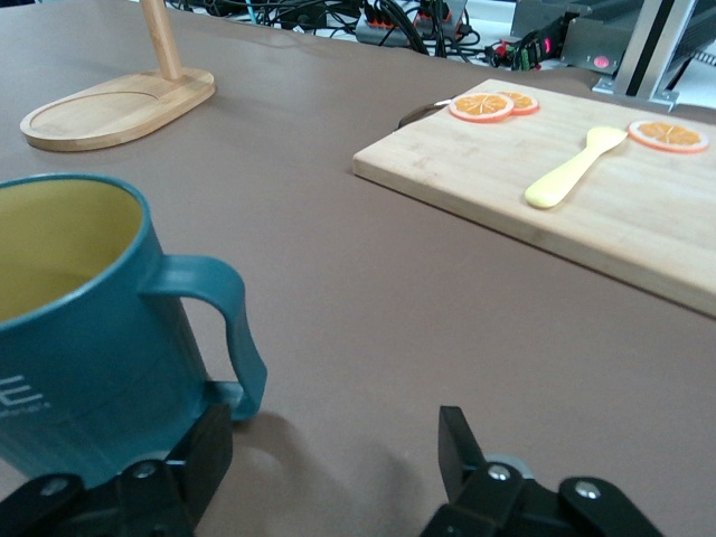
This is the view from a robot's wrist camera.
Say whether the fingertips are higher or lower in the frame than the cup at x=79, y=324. lower
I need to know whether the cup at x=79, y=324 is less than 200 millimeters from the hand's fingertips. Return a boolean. true
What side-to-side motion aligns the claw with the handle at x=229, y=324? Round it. left: 3 centimeters
